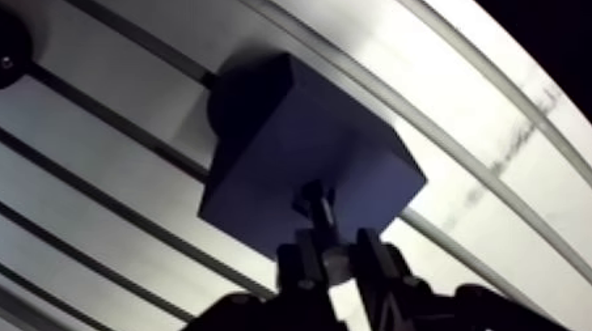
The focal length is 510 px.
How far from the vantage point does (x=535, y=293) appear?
33.7 centimetres

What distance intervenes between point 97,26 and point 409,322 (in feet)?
0.731

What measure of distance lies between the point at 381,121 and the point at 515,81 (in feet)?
0.289

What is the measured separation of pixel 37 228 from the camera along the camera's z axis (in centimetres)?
30.4

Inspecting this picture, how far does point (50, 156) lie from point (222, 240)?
0.119 m

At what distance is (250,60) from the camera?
0.264m

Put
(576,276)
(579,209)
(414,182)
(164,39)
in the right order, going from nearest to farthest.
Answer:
(414,182) → (164,39) → (579,209) → (576,276)

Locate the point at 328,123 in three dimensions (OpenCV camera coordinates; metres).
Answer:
(0.013, -0.017, 0.207)

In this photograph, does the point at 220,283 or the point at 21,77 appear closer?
the point at 21,77

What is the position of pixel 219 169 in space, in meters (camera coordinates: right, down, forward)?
(-0.035, 0.002, 0.229)

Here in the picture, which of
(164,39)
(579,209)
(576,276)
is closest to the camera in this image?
(164,39)

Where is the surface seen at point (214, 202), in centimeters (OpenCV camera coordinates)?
(-3.6, 1.6, 21.8)

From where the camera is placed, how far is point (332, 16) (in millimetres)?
256

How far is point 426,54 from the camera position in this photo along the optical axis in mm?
266

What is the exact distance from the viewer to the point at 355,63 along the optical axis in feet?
0.893

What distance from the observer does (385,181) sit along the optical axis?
21.8 cm

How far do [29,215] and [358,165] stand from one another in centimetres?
21.8

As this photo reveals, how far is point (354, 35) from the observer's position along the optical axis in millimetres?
261

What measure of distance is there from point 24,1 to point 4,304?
0.735 feet

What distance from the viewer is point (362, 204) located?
0.222 metres

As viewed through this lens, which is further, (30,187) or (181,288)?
(181,288)

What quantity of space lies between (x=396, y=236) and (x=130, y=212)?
0.552 ft

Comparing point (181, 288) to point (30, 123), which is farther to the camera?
point (181, 288)
